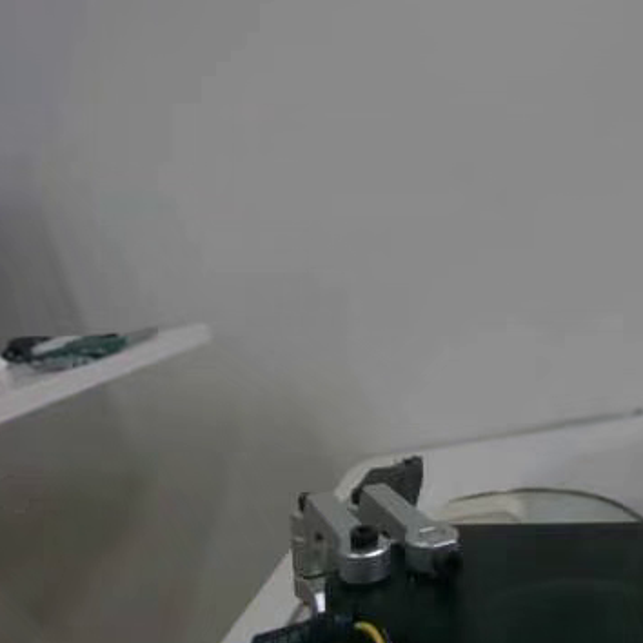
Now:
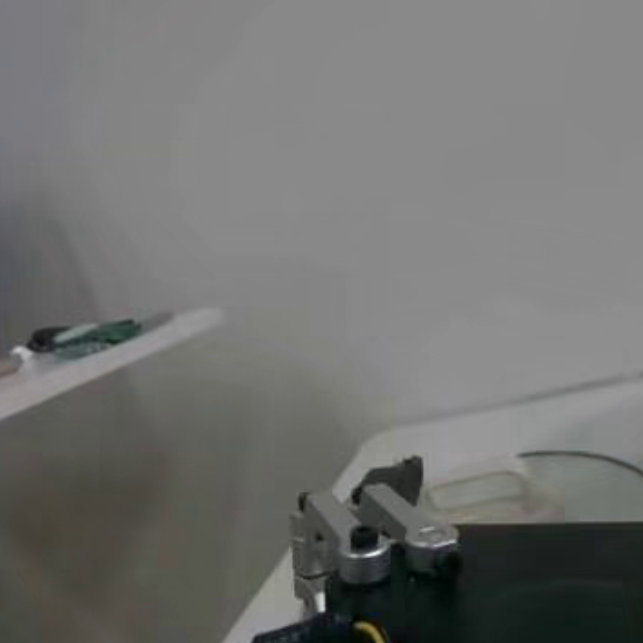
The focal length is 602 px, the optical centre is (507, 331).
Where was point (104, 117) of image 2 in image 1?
[101, 125]
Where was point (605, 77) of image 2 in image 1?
[611, 111]
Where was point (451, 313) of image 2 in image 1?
[445, 340]
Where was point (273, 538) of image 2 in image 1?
[257, 562]
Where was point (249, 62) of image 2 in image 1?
[253, 79]
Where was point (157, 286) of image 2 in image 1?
[144, 299]
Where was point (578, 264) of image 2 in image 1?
[576, 296]
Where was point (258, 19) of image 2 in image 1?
[265, 36]
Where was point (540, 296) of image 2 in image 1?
[536, 327]
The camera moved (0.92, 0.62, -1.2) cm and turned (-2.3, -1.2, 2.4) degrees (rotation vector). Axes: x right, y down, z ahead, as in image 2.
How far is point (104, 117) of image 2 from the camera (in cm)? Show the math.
Match in image 1: (101, 125)
Lens distortion: small
With the camera's turn undone = (101, 125) rotated by (2.3, 1.2, -2.4) degrees = (105, 118)
Parallax in x = 105 - 104 = 1 px, too small to triangulate
Estimated depth ~ 72.5 cm
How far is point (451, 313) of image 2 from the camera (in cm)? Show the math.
Match in image 1: (445, 340)
Lens distortion: small
With the camera's turn undone = (445, 340) rotated by (2.3, 1.2, -2.4) degrees = (458, 318)
Parallax in x = 458 - 451 = 7 px, too small to triangulate
Estimated depth ~ 73.8 cm
